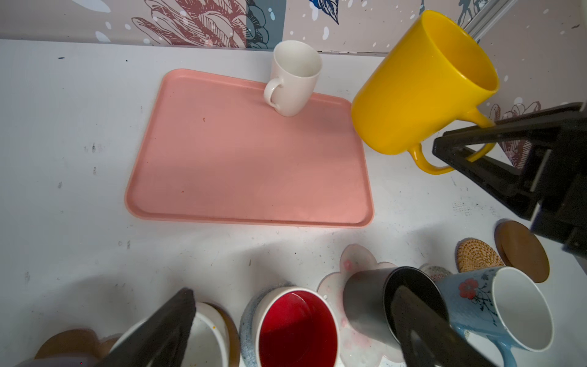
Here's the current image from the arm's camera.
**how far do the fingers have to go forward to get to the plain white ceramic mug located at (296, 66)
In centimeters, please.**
Only counting the approach direction, the plain white ceramic mug located at (296, 66) is forward of the fingertip plane by 35.8cm.

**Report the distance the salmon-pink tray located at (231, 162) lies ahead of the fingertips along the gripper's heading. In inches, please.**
Measured along the approach axis, the fingertips are short of the salmon-pink tray located at (231, 162) by 10.2in.

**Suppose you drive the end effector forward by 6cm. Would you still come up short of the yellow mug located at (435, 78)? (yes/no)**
Yes.

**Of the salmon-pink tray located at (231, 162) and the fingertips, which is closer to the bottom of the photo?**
The fingertips are closer to the bottom edge than the salmon-pink tray located at (231, 162).

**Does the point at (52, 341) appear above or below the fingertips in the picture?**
The point at (52, 341) appears below the fingertips in the picture.

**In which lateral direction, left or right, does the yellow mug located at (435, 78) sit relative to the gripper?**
Horizontally, the yellow mug located at (435, 78) is offset from the gripper to the right.

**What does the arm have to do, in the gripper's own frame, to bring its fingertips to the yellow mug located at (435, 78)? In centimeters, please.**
The fingertips will meet the yellow mug located at (435, 78) after a gripper-frame move of 10.5cm to the right, 8.2cm up and 10.1cm forward.

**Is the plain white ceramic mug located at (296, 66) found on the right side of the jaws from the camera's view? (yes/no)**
Yes.

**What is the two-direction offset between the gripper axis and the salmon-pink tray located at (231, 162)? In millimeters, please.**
The in-plane displacement from the gripper axis to the salmon-pink tray located at (231, 162) amounts to 98mm to the left and 44mm down.

